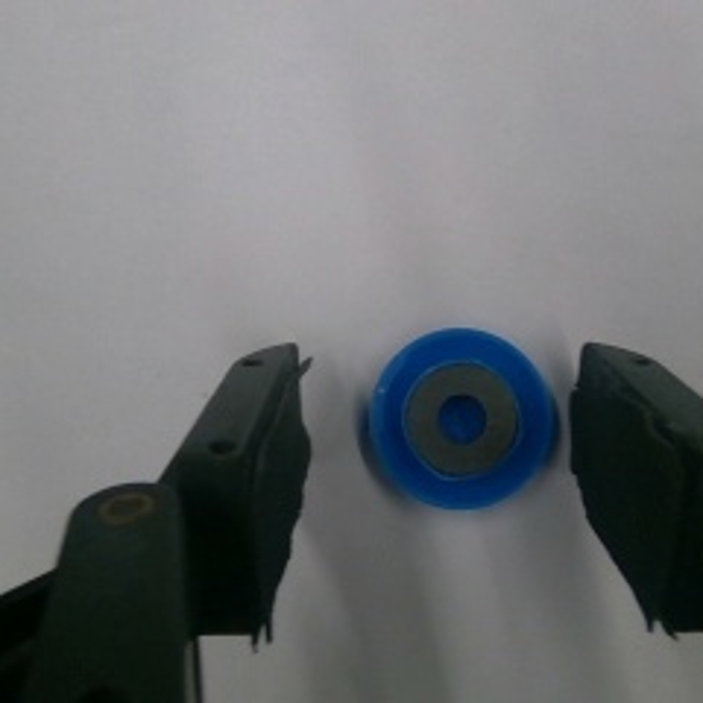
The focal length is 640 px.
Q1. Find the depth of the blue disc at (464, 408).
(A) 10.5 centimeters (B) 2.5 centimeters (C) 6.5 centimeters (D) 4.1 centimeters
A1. (A)

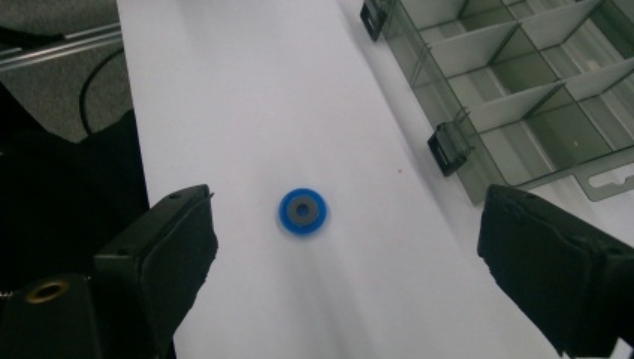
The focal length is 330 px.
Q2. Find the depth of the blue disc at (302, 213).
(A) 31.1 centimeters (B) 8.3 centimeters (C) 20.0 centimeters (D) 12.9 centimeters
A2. (C)

